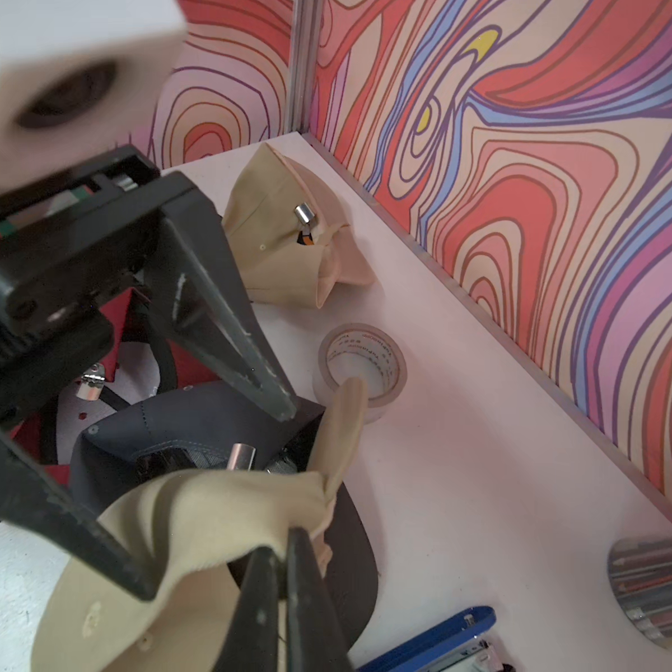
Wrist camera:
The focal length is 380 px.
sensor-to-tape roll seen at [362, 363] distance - 466 millimeters.
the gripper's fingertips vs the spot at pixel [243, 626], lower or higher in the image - Higher.
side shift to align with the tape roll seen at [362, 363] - 89 millimeters to the right.
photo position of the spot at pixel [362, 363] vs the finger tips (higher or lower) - Higher.
